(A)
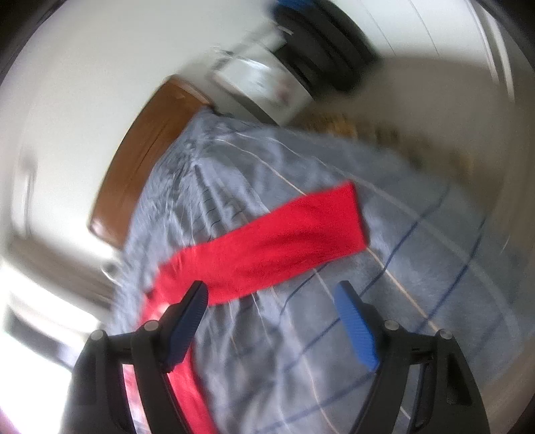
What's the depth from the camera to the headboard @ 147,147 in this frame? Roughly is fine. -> Roughly 1.4 m
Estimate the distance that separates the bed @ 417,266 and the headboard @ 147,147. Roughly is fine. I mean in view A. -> Roughly 1.9 m
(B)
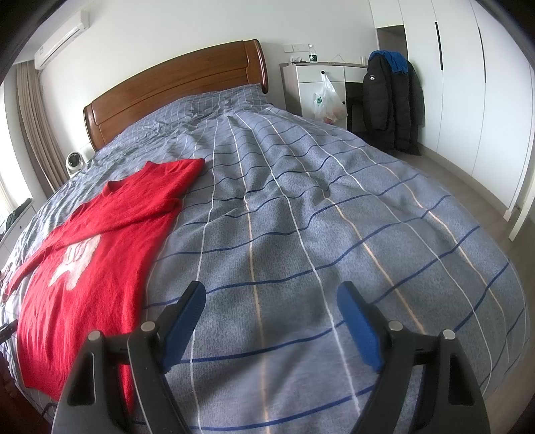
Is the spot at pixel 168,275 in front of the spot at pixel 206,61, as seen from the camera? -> Yes
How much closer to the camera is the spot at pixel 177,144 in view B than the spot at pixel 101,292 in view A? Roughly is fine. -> 1.3 m
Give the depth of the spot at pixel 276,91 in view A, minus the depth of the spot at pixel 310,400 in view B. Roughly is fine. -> 1.2 m
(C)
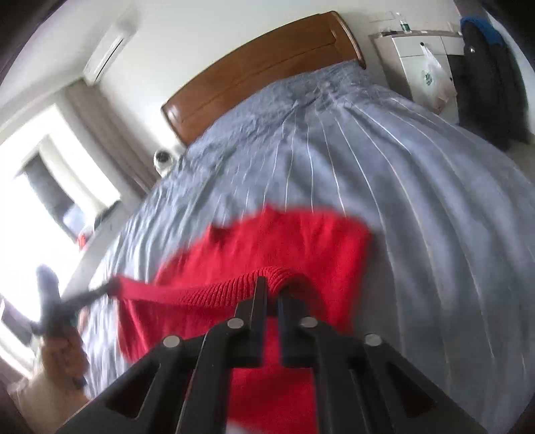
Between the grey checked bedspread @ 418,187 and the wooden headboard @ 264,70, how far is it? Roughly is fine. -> Roughly 1.5 m
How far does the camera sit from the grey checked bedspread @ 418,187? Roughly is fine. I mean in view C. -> Roughly 0.2 m
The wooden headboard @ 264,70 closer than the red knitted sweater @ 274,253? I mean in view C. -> No
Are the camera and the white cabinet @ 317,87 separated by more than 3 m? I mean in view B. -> No
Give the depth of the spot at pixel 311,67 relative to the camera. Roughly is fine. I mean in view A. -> Roughly 1.2 m
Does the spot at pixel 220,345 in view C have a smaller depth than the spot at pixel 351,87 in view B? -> Yes
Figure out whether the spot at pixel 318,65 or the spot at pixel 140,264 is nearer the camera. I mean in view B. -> The spot at pixel 140,264
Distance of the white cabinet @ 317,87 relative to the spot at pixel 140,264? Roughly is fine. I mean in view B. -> Roughly 1.6 m
